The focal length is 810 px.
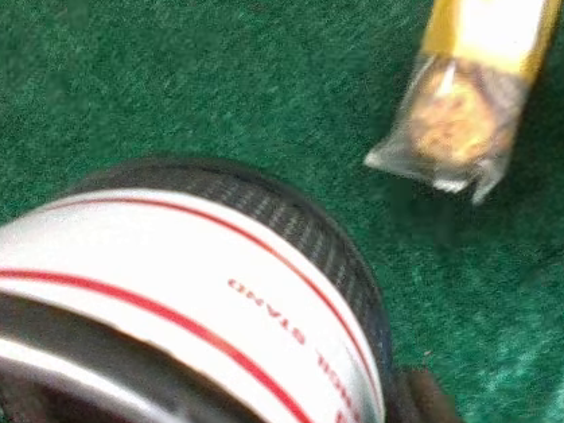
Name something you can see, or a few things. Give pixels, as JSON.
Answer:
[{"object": "cup", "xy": [166, 290]}]

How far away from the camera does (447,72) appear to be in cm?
29.8

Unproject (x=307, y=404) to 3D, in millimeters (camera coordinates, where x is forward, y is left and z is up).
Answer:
(87, -3, -21)

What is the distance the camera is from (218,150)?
342mm

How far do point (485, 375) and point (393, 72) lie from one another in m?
0.127

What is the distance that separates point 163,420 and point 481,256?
0.262 m

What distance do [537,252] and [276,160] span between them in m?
0.111

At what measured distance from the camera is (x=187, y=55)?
34.4 centimetres

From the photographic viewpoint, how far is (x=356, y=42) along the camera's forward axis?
1.078 ft

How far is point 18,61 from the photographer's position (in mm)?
356

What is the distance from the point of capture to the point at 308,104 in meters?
0.335

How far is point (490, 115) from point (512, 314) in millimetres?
81

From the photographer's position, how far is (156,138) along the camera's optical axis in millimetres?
347

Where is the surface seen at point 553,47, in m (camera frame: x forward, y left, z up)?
(0.306, -0.103, 0.062)

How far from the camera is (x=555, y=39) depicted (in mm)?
306
